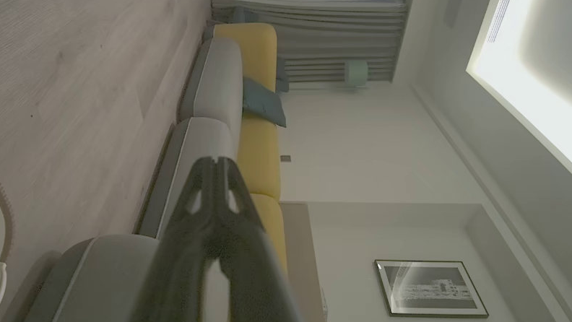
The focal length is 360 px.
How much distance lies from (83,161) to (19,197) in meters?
0.291

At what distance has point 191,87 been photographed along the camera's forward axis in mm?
2311

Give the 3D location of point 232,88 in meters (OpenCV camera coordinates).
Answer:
(-0.372, -0.507, 2.417)

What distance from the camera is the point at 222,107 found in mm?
2158

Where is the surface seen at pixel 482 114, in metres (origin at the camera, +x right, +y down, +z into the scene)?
(1.740, -0.431, 3.460)

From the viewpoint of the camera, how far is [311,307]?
226.8 cm

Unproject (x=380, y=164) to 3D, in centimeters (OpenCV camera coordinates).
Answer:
(85.0, 2.1, 345.7)

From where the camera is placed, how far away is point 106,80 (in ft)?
3.629

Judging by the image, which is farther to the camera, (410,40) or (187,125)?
(410,40)

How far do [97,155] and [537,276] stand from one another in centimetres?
275.4

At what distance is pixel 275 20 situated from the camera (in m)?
4.052

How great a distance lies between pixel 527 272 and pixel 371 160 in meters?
1.378

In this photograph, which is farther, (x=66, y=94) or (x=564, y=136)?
(x=564, y=136)

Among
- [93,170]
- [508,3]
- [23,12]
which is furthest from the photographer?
[508,3]

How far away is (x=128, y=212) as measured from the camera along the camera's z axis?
4.402 feet

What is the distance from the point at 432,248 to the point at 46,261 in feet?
9.632

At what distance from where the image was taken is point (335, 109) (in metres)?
4.143

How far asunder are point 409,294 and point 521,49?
239.0cm

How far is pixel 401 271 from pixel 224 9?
123.28 inches

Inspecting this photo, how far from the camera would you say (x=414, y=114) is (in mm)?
4149

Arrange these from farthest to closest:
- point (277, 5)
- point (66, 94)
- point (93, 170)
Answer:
1. point (277, 5)
2. point (93, 170)
3. point (66, 94)

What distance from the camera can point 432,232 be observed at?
10.667 feet
